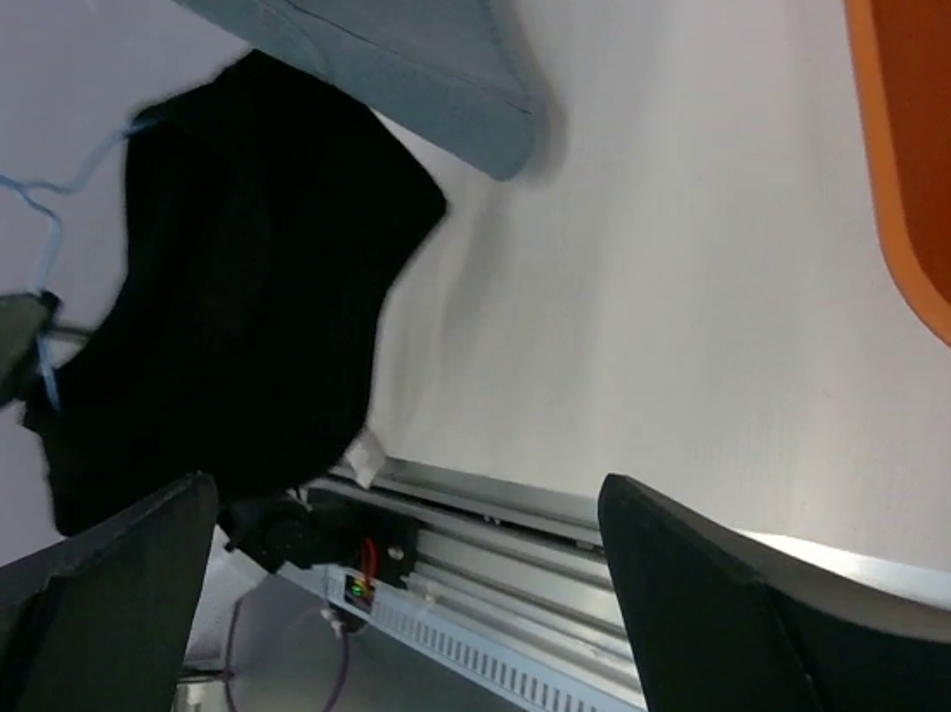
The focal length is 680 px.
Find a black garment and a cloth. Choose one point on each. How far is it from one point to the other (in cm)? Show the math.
Black garment: pixel (278, 208), depth: about 43.5 cm
Cloth: pixel (409, 40), depth: about 50.0 cm
Gap across the image: about 16.6 cm
Depth gap = 50.0 - 43.5 = 6.5 cm
Straight-line distance = sqrt(gap across the image^2 + depth gap^2) = sqrt(16.6^2 + 6.5^2) = 17.8 cm
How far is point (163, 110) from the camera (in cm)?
38.7
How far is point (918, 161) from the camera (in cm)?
24.1
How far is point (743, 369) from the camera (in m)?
0.428
